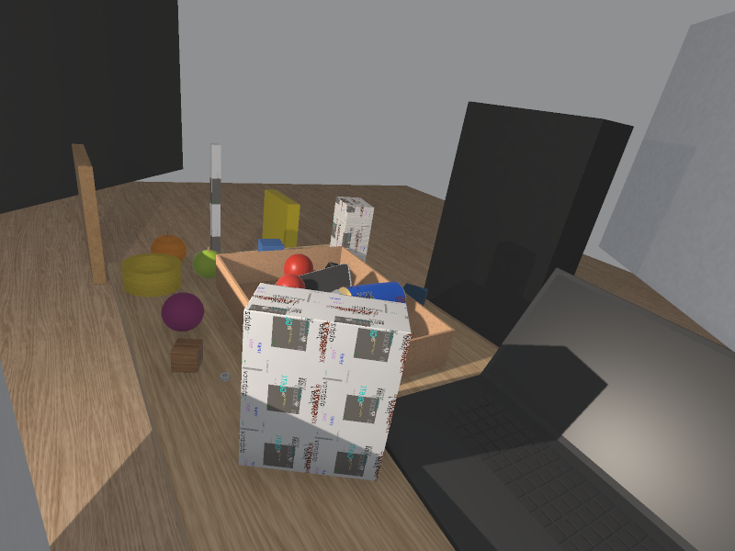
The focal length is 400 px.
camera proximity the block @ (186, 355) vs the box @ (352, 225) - the block
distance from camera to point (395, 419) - 55.3 cm
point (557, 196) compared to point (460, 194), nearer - point (557, 196)
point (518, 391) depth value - 62.8 cm
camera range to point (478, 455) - 51.6 cm
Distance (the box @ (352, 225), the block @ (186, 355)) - 51.6 cm
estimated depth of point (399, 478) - 47.9 cm
